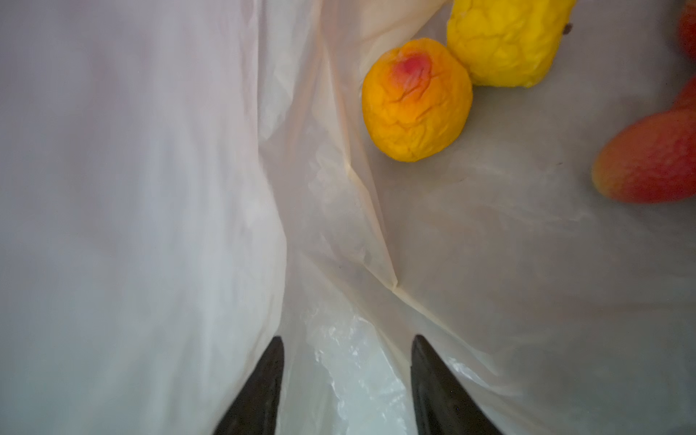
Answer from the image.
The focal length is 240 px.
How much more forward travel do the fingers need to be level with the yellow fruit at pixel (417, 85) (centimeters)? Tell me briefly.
8.7 centimeters or so.
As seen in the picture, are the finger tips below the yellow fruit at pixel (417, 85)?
Yes.
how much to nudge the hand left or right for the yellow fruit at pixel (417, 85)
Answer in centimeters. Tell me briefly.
From here, 3.9 centimeters right.
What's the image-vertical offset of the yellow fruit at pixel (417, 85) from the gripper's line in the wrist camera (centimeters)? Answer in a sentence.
You need 8.7 centimeters up.
